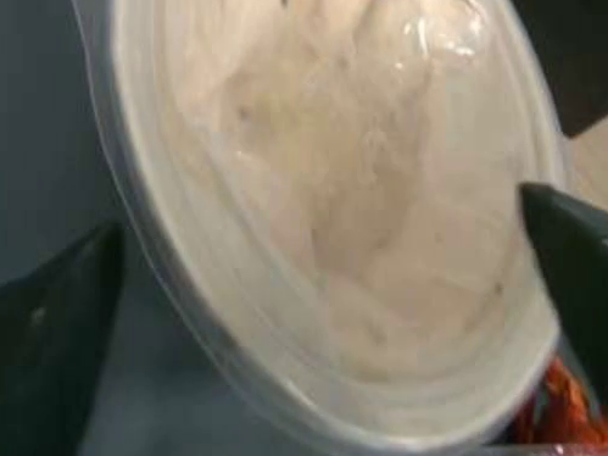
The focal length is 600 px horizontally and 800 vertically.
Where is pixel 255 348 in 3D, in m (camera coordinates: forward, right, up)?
(0.135, -0.011, -0.020)

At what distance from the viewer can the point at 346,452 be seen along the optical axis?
5.67 inches

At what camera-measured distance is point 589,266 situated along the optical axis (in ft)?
0.37

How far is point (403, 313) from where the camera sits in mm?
173

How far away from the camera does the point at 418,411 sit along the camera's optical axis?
0.16 m

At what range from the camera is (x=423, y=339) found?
172 mm

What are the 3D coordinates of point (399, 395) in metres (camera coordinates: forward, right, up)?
(0.157, 0.024, -0.032)

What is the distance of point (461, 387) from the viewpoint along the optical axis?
16.9cm

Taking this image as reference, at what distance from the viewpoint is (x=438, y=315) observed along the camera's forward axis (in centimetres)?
18.0

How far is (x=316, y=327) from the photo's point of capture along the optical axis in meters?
0.15

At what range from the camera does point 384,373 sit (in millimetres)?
158
